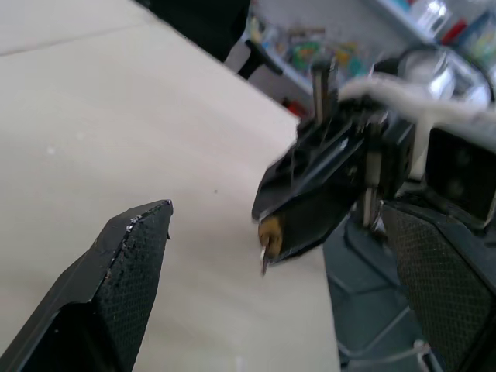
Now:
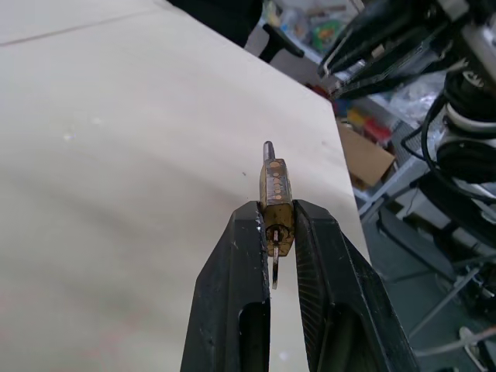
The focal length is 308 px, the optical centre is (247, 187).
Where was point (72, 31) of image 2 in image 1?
[58, 42]
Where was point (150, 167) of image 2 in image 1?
[129, 182]
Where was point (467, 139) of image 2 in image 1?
moved
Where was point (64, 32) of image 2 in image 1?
[51, 42]
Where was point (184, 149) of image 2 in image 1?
[162, 166]
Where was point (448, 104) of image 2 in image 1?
moved
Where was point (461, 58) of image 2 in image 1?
moved
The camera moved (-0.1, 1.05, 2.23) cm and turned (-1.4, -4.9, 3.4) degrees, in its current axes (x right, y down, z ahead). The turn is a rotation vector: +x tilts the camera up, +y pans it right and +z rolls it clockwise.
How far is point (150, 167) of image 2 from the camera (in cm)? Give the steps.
Match in image 1: (129, 182)
Lens distortion: small
With the camera's turn undone = (129, 182) rotated by (1.4, 4.9, -3.4) degrees = (158, 181)
Shift in y = 181 - 167 = 14 px
Pixels from centre = 181 - 187 = -6 px
Depth = (focal length * move down - pixels from centre * move ahead) / shift = (308 * 1.05 - (-6) * 2.23) / 14 = (323.4 - (-13.38)) / 14 = 336.78 / 14 = 24.1 cm
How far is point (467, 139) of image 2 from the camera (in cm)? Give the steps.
Match in image 1: it moved, so can't triangulate
Depth ~ 27.7 cm
